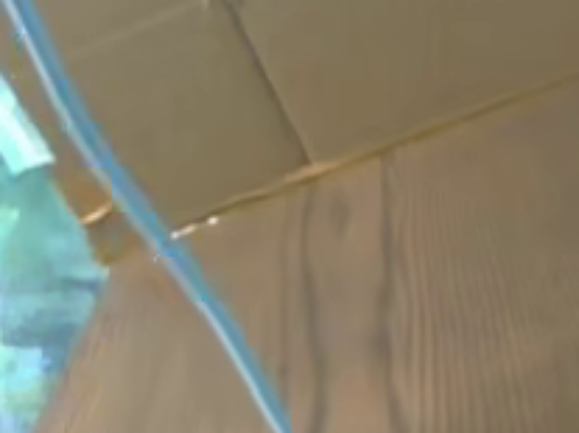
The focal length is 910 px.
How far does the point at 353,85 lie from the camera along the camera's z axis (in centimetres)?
79.1

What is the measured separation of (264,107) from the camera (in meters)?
0.81

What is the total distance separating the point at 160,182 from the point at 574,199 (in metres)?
0.41

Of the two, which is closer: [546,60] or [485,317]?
[485,317]

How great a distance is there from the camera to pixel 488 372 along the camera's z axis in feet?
1.52

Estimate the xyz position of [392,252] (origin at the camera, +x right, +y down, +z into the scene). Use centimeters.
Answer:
(7.4, 2.5, 63.3)

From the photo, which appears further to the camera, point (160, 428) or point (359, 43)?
point (359, 43)

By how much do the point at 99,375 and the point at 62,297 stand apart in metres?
0.27

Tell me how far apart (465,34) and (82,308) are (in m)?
0.46

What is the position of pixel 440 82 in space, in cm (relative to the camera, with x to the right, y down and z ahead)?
(13.3, -11.7, 78.1)

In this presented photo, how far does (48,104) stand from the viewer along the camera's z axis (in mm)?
839

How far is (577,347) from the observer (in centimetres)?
44.7

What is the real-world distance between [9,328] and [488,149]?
1.686ft

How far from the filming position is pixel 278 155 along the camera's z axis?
828mm

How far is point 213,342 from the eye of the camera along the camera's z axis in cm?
64.5

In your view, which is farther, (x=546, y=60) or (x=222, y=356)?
(x=546, y=60)

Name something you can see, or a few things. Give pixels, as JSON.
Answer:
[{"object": "white cable", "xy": [272, 412]}]

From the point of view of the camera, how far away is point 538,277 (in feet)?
1.70
